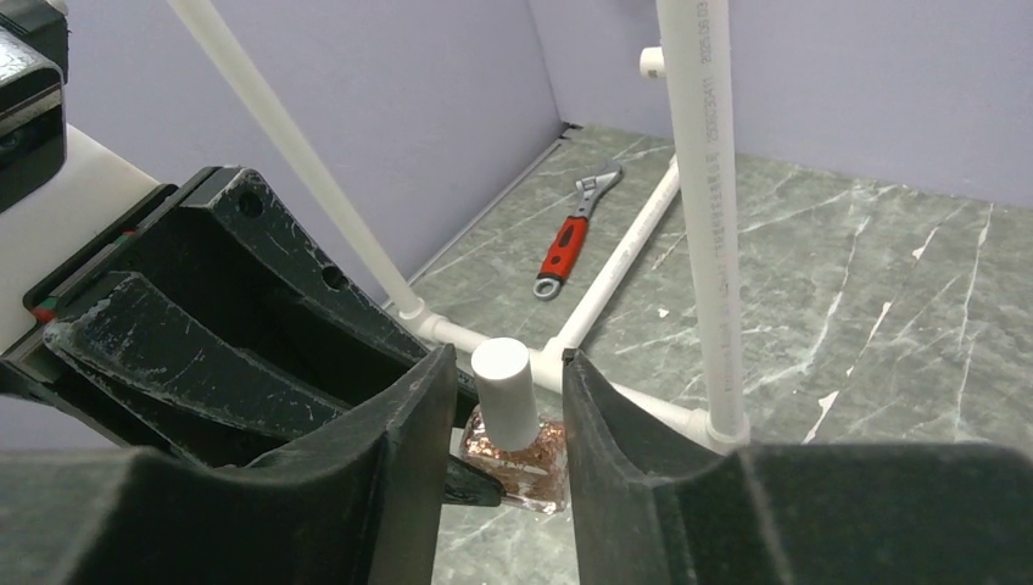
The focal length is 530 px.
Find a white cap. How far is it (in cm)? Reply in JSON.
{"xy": [500, 360], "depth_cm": 13.9}
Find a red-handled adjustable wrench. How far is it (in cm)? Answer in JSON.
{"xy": [593, 185], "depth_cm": 73.2}
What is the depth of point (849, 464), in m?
0.032
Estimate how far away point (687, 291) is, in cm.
57.8
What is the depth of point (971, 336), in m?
0.448
